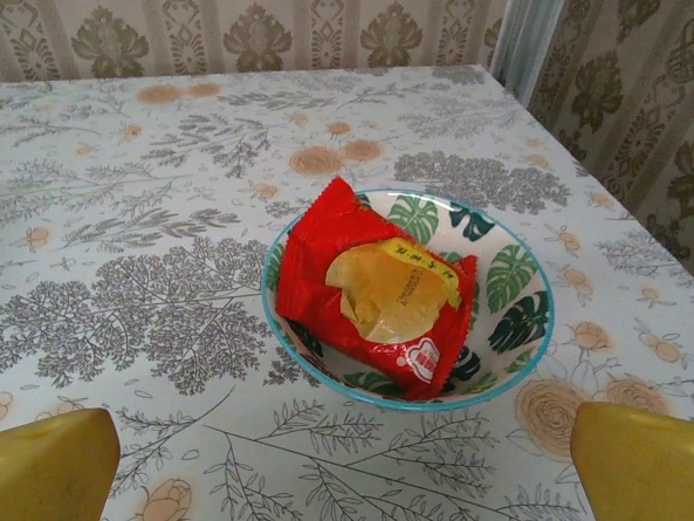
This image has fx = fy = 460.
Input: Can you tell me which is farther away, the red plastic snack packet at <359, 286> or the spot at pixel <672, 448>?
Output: red plastic snack packet at <359, 286>
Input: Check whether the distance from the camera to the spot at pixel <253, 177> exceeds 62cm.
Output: Nope
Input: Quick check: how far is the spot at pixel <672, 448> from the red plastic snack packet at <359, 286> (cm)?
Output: 14
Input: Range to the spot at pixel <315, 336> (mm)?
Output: 207
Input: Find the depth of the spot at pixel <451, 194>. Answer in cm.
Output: 33
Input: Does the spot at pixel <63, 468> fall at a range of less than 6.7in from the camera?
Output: Yep
